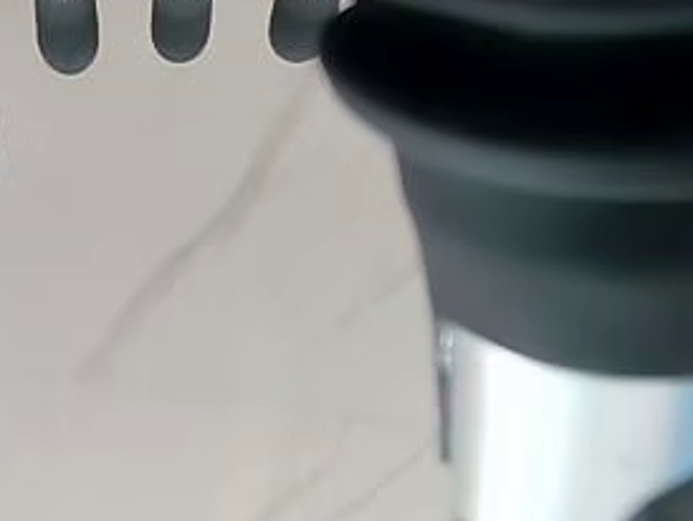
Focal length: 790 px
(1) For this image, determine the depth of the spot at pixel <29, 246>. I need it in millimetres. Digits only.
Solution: 933
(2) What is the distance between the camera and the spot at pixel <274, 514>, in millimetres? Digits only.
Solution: 1206
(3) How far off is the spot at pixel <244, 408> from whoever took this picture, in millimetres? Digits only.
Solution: 1159
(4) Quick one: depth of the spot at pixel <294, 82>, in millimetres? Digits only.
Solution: 1190
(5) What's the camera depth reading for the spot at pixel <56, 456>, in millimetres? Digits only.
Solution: 973
